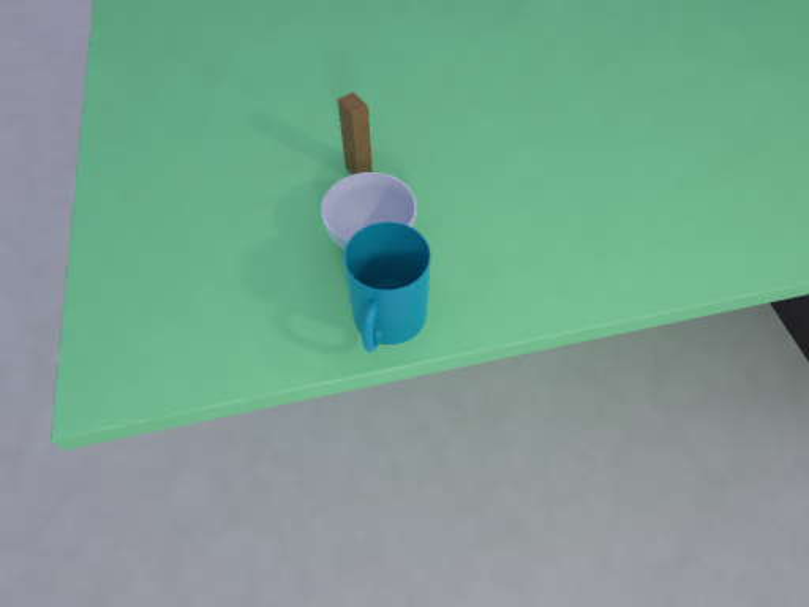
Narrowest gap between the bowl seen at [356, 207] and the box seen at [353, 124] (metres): 0.04 m
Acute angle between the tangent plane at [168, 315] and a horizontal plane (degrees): 0°
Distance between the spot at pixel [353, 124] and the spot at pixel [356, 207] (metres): 0.09 m
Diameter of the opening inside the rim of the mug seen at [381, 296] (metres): 0.08 m
